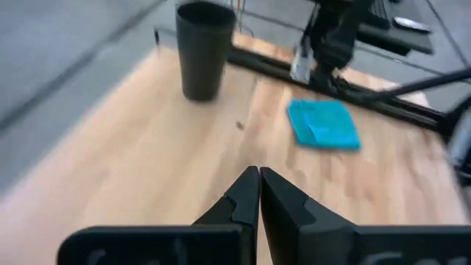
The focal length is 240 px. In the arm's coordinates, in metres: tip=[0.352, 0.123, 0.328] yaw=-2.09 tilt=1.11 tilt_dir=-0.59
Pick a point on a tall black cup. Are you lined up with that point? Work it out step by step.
Tall black cup: pixel (204, 47)
Going straight down, the gripper lands: below the picture
Error right in the picture ≈ -0.044 m
Error up in the picture ≈ 0.217 m
Picture right, in the arm's axes = (cos(yaw), sin(yaw)) = (cos(-2.09), sin(-2.09)) = (-0.496, -0.868)
Picture up, in the arm's axes = (-sin(yaw), cos(yaw)) = (0.868, -0.496)
Move = error right · picture right + error up · picture up = -0.044 · (-0.496, -0.868) + 0.217 · (0.868, -0.496) = (0.210, -0.069) m
New position = tip + move = (0.352, 0.123) + (0.210, -0.069) = (0.562, 0.054) m
Length of the move = √(0.210² + (-0.069)²) = 0.221 m
Lined up (within 0.02 m)? 0.221 ≥ 0.02, so no
